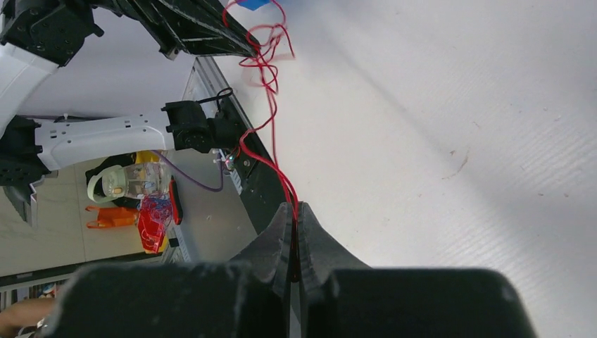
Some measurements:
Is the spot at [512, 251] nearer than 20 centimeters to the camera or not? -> no
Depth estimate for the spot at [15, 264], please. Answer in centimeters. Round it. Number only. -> 224
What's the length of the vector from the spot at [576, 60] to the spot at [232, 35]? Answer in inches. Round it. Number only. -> 12
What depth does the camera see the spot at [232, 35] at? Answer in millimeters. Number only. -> 302
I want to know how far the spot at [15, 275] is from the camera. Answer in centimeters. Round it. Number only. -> 222
